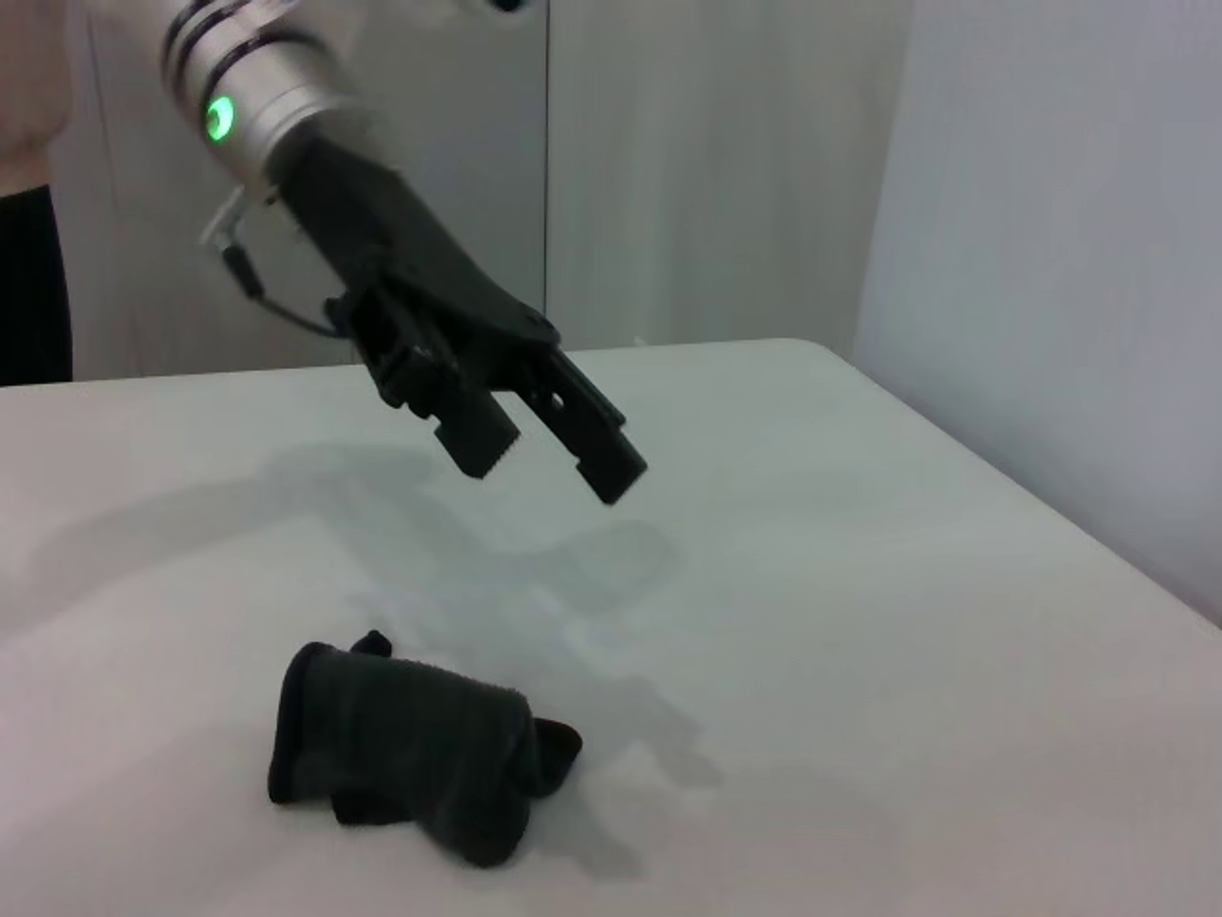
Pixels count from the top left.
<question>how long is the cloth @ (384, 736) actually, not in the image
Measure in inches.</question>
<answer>4.1</answer>
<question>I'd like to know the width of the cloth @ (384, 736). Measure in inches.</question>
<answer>2.0</answer>
